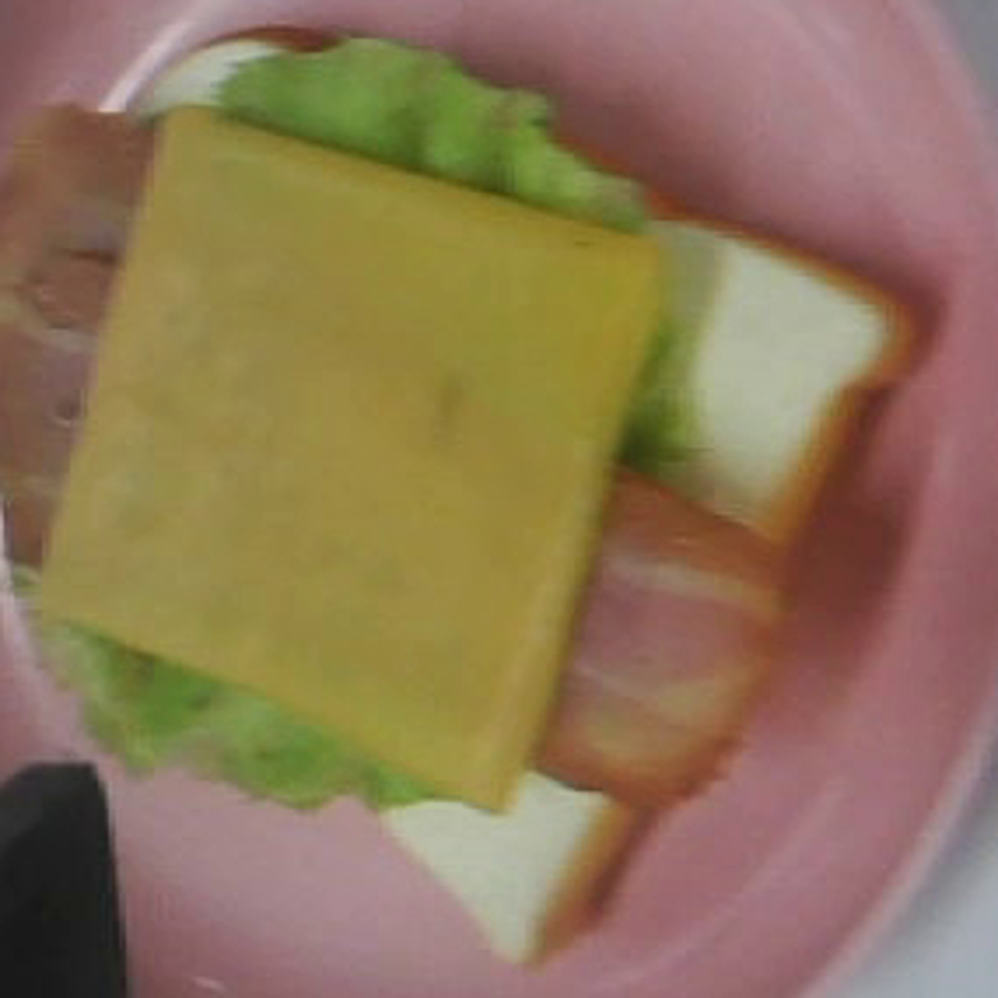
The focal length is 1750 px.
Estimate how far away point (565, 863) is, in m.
0.249
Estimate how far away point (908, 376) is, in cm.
24.5
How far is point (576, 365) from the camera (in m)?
0.228
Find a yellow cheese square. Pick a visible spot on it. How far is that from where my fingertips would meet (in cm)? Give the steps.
Where the fingertips would meet: at (605, 861), depth ≈ 12.0 cm
Yellow cheese square: at (365, 383), depth ≈ 23.9 cm
Forward = object depth - fingertip depth = 23.9 - 12.0 = 11.9 cm
Right of the fingertips ≈ -3.3 cm
Down from the fingertips ≈ -3.4 cm
Distance = sqrt(forward^2 + right^2 + down^2) = sqrt(11.9^2 + (-3.3)^2 + (-3.4)^2) = 12.8 cm
